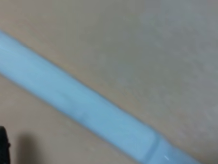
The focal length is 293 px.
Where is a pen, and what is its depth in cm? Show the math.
Location: (81, 106)
Edges: (72, 117), (90, 89)
Apparent size = sqrt((90 - 72)^2 + (117 - 89)^2) = 33 px
Actual size ≈ 1.4 cm
Depth = focal length * actual size / apparent size = 293 * 1.4 / 33 = 12.4 cm
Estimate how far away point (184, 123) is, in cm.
14.8
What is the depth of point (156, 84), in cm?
14.5
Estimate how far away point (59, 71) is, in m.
0.13
